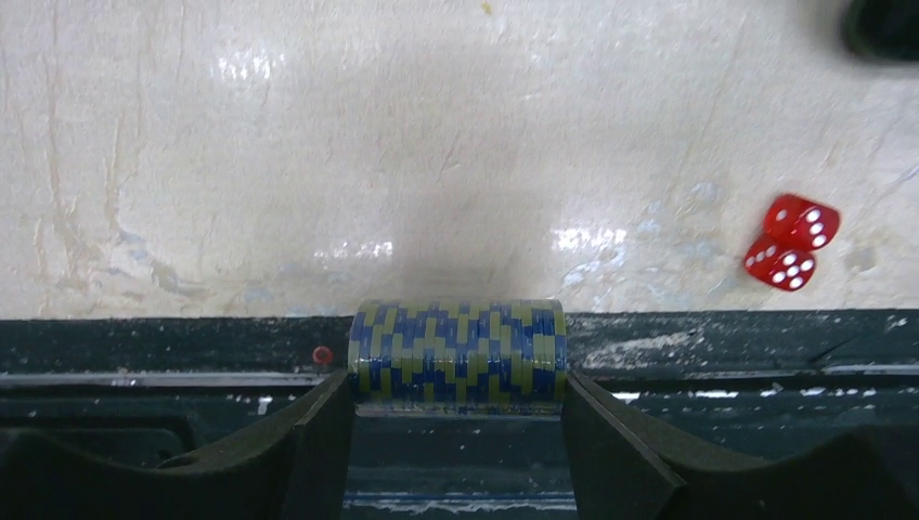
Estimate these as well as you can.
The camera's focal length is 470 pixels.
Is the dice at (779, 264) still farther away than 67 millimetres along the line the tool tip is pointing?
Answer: no
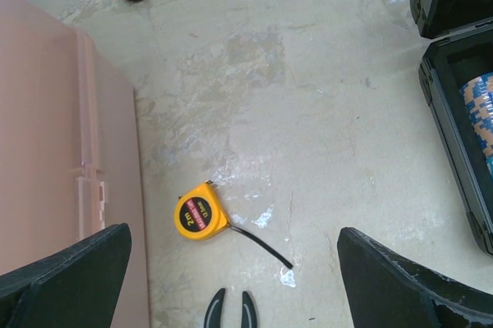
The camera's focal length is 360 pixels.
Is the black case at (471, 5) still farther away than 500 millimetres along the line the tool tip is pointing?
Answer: no
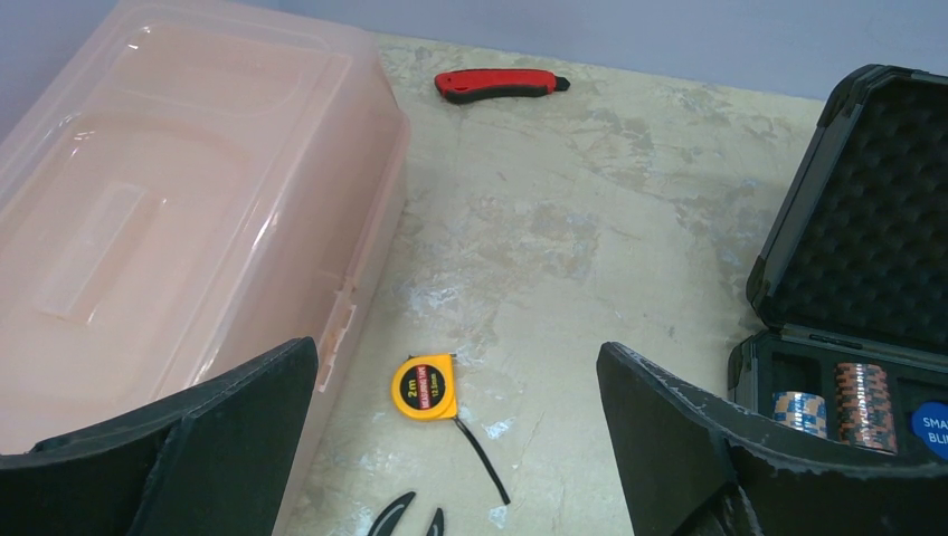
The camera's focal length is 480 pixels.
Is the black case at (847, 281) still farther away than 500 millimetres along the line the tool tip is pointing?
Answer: no
